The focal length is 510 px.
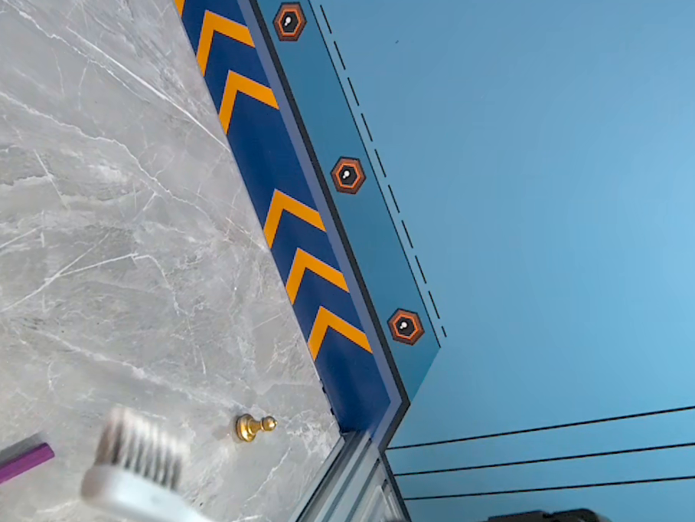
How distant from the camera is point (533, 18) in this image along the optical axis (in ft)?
1.87

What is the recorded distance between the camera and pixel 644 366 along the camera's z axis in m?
0.61

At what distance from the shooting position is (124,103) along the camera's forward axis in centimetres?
48.6

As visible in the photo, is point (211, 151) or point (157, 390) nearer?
point (157, 390)

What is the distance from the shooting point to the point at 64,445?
0.34 m

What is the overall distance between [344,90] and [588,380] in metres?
0.42

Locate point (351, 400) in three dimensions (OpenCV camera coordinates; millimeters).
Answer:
(-1, 185, 742)

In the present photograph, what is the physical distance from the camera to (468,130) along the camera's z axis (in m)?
0.62

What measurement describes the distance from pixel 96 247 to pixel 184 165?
166mm

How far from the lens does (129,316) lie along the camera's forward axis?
420 millimetres

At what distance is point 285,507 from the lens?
21.15 inches

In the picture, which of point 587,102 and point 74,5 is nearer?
point 74,5

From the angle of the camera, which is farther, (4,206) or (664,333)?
(664,333)

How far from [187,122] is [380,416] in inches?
17.65

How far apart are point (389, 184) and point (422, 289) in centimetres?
13.1

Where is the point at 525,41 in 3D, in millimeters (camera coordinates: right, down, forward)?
(179, -215, 579)

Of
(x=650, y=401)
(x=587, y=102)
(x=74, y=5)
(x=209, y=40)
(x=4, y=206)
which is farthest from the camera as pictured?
(x=209, y=40)

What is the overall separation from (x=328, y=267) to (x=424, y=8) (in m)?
0.32

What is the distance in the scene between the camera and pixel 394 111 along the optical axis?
63.8 cm

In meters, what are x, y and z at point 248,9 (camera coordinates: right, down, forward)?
(-0.136, -0.312, 0.669)

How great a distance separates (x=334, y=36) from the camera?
25.23 inches

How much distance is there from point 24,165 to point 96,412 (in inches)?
7.43

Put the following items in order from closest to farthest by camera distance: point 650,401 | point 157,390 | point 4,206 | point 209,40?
point 4,206 < point 157,390 < point 650,401 < point 209,40
